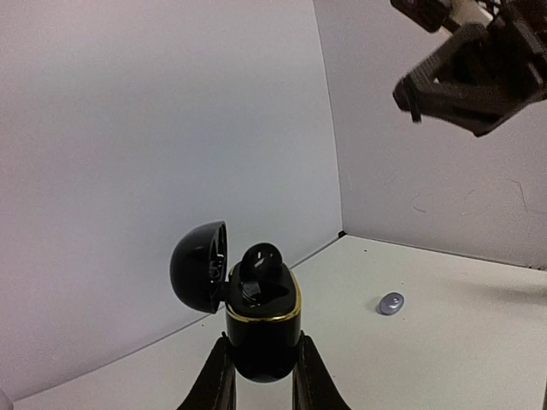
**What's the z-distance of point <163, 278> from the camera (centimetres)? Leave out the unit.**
61

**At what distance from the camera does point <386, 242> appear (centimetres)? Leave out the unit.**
95

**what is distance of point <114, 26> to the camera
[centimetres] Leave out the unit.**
46

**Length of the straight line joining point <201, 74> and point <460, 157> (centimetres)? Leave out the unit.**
73

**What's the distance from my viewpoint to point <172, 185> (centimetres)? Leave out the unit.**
60

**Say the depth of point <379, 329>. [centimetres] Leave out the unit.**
52

